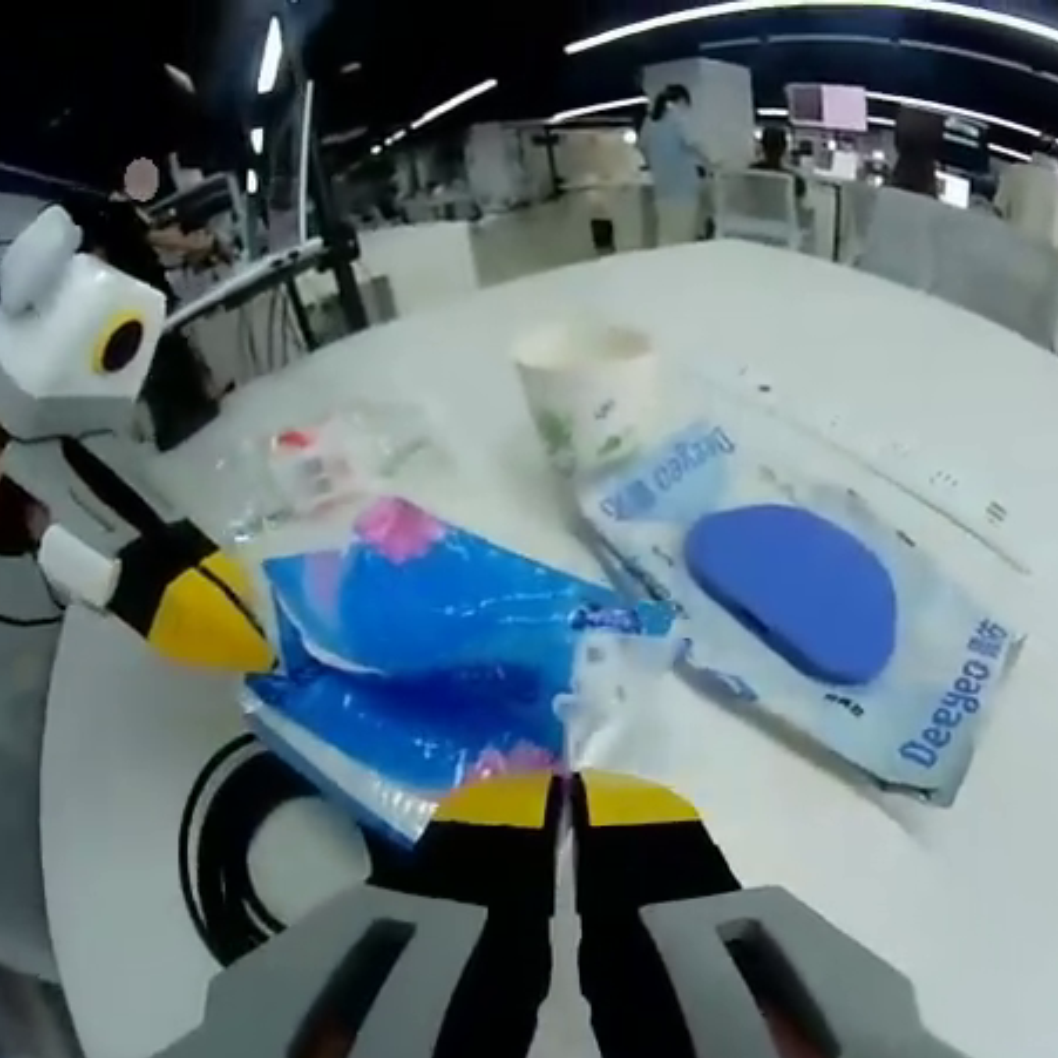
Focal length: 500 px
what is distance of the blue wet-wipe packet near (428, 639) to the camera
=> Somewhere near 15.7 cm.
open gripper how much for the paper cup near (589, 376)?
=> Around 6.6 cm across.
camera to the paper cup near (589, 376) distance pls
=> It's about 22.2 cm away.
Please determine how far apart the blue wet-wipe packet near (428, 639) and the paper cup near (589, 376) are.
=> Around 14.0 cm.
